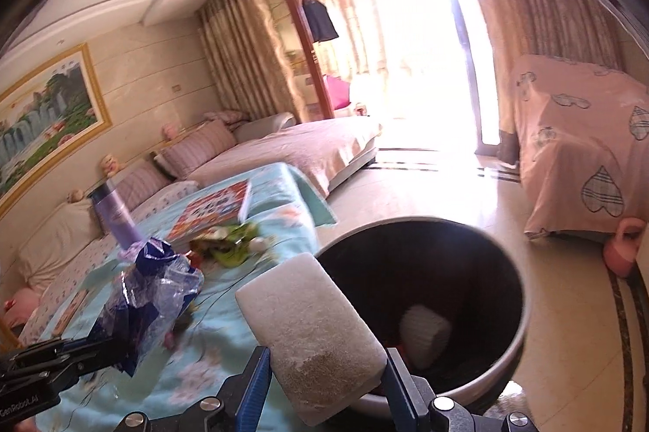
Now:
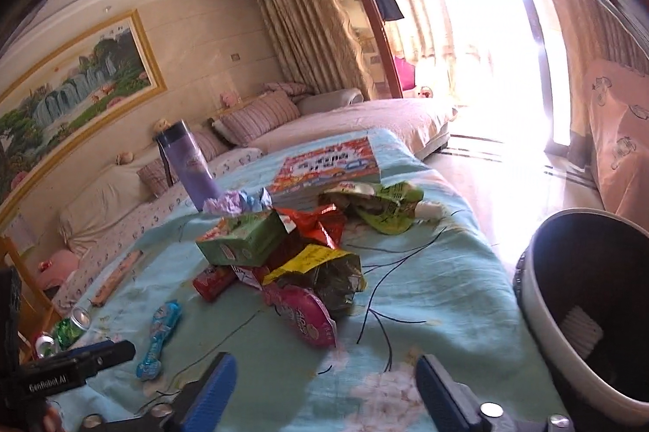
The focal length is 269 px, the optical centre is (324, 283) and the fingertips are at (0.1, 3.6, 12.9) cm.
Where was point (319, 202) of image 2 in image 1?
[190, 247]
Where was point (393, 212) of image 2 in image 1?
[236, 249]
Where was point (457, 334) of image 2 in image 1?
[236, 336]
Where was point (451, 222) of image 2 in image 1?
[269, 253]
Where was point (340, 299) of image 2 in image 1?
[176, 319]
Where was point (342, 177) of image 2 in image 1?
[213, 222]
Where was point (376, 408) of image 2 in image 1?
[188, 384]
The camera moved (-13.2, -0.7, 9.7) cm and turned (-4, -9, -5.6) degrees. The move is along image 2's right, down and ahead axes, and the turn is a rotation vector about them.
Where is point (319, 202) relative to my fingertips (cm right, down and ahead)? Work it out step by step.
In image 1: (190, 247)
Lens distortion: too large to triangulate
Depth by eye ≈ 30.0 cm
Right of the camera ≈ -0.5 cm
Down from the camera ≈ -9.3 cm
Offset = (right, down, depth) - fingertips = (-0.5, -9.3, 30.0) - (0.1, 3.6, 12.9) = (-0.6, -12.9, 17.1) cm
Would closing now pinch that exact spot? no
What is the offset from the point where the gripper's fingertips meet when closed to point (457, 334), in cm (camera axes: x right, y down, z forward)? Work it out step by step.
In image 1: (236, 336)
Lens distortion: too large to triangulate
Depth by eye ≈ 15.4 cm
Right of the camera ≈ 8.5 cm
Down from the camera ≈ 3.2 cm
Offset = (right, down, depth) - fingertips = (8.5, 3.2, 15.4) - (0.1, 3.6, 12.9) = (8.4, -0.4, 2.5) cm
Would closing now pinch that exact spot? no
